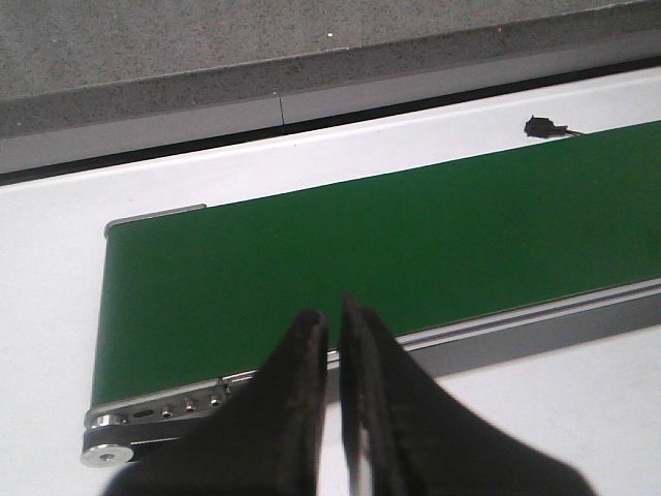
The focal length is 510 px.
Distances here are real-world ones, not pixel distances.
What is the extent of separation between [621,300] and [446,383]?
13.2cm

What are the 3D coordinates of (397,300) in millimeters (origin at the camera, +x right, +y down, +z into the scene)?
(44, 50, 338)

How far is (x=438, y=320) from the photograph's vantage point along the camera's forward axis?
32.6 cm

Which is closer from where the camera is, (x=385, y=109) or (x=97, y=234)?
(x=97, y=234)

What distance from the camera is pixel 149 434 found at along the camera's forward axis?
0.968 ft

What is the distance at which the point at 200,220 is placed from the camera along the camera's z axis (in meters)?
0.398

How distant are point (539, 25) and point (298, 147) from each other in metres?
0.290

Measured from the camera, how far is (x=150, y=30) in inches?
22.07

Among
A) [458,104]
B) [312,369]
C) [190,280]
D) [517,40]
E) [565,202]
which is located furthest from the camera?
[458,104]

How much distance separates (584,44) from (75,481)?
64.3 centimetres

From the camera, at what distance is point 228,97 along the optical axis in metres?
0.532

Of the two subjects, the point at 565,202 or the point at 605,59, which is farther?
the point at 605,59

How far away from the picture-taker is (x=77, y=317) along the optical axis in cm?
42.1

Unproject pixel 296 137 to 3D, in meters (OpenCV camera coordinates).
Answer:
(-0.039, -0.100, 0.579)

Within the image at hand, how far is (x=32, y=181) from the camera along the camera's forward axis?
0.548m

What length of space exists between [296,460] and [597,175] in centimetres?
41.0

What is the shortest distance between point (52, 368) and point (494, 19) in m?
0.530

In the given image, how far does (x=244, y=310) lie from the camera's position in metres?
0.340

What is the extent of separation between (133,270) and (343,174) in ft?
0.794

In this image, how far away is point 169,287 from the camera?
1.165 ft

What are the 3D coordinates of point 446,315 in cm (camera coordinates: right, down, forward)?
(7.5, 5.9, 32.8)

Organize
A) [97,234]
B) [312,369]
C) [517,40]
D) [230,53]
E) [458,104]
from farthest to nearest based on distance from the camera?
[458,104], [517,40], [230,53], [97,234], [312,369]

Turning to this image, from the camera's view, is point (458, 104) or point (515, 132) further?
point (458, 104)
